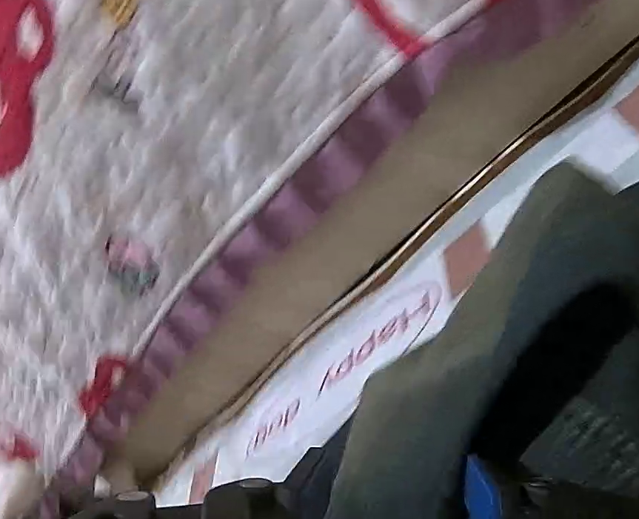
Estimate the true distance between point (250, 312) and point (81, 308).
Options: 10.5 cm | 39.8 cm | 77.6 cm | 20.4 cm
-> 20.4 cm
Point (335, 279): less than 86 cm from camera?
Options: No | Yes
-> Yes
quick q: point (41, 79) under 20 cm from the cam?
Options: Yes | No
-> No
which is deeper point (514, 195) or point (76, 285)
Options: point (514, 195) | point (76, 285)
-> point (76, 285)
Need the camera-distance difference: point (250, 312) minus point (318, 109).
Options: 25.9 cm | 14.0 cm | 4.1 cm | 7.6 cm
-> 14.0 cm
